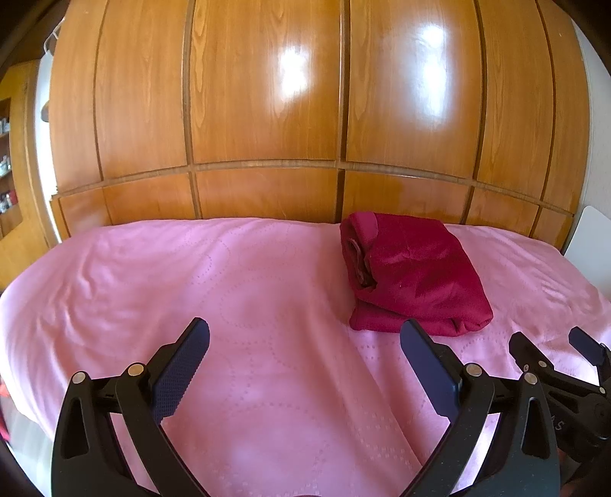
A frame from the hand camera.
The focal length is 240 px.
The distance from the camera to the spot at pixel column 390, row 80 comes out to 41.7 cm.
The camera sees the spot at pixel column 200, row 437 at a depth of 15.0 cm.
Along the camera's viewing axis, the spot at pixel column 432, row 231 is 37.5 cm out.
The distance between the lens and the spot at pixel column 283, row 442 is 15.7 cm.
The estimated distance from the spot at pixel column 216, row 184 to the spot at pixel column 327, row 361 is 52.1 cm.
